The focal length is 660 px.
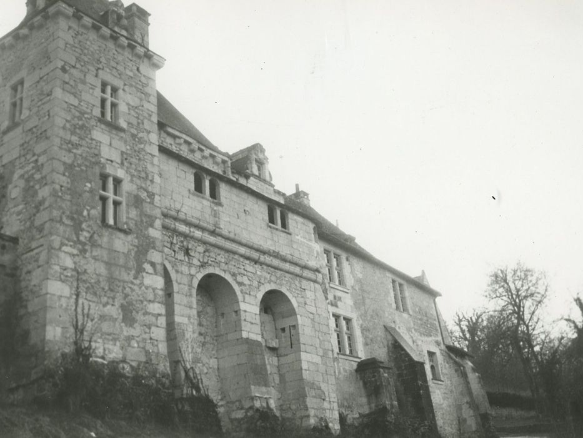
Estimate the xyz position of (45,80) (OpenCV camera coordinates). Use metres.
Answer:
(-5.36, -3.02, 14.30)

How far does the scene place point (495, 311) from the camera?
39.2 metres

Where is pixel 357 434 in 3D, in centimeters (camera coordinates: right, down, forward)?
(206, 672, 2061)

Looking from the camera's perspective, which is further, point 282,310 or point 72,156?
point 282,310

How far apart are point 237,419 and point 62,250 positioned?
22.1 ft

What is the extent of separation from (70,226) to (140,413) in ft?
12.8

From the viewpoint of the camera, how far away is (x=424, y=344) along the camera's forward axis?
28552mm

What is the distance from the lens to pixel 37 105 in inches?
560

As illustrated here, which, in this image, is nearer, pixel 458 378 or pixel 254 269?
pixel 254 269

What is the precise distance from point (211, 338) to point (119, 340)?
15.8 feet

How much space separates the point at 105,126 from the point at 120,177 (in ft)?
4.05

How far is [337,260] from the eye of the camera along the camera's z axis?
2513 centimetres

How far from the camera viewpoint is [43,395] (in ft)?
37.2

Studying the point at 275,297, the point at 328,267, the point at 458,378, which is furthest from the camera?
the point at 458,378

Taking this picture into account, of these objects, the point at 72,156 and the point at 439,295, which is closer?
the point at 72,156

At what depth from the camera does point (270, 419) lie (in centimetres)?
1679

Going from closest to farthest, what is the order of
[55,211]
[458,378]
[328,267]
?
1. [55,211]
2. [328,267]
3. [458,378]

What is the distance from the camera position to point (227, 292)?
17892 millimetres

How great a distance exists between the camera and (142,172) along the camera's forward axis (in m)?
15.3

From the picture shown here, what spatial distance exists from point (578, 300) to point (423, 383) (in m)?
16.0

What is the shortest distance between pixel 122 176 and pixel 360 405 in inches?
473

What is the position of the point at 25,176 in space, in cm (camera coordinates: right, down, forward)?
(-556, -89, 1367)

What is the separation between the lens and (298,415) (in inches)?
732
